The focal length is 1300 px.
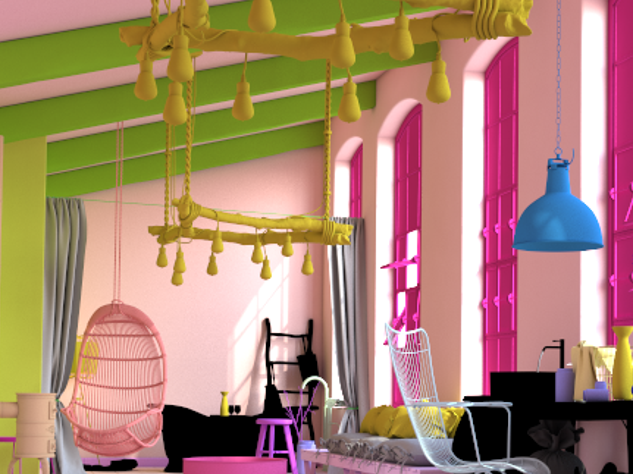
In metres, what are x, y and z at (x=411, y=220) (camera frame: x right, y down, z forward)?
(0.95, -0.16, 13.00)

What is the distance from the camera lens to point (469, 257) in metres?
10.9

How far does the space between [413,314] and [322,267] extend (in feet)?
9.73

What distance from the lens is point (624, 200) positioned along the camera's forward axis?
8494 millimetres

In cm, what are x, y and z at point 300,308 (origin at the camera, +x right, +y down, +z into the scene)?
(-19, 86, 1548)

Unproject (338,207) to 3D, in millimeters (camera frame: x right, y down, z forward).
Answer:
(262, -336, 15244)

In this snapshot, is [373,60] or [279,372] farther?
[279,372]

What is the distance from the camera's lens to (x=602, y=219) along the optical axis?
342 inches

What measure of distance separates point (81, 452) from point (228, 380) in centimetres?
186

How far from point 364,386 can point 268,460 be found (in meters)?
2.36

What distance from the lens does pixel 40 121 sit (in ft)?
35.5

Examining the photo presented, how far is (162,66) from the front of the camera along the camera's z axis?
35.1 feet

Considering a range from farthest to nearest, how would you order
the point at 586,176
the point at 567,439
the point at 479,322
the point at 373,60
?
1. the point at 373,60
2. the point at 479,322
3. the point at 586,176
4. the point at 567,439

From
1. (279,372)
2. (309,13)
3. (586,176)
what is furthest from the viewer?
(279,372)

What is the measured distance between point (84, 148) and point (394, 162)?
10.3 ft

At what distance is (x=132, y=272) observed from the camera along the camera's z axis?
1507 centimetres

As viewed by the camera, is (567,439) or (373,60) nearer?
(567,439)

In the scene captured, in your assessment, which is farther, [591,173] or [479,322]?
[479,322]

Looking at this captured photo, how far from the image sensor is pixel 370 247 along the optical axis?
13605mm

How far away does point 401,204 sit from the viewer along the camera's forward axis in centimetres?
1336

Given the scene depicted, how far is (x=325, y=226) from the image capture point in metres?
10.8

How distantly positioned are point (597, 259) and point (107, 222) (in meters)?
7.71

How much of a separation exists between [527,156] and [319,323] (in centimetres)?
633
